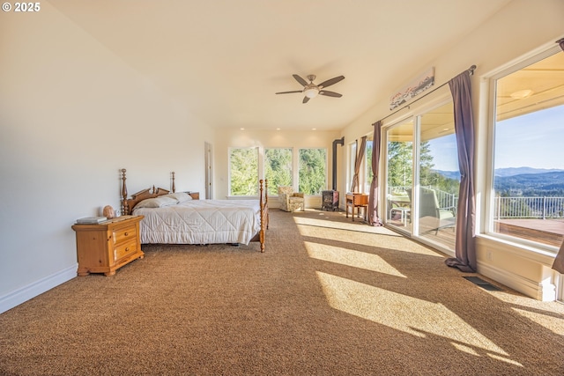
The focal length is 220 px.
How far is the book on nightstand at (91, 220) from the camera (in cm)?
253.5
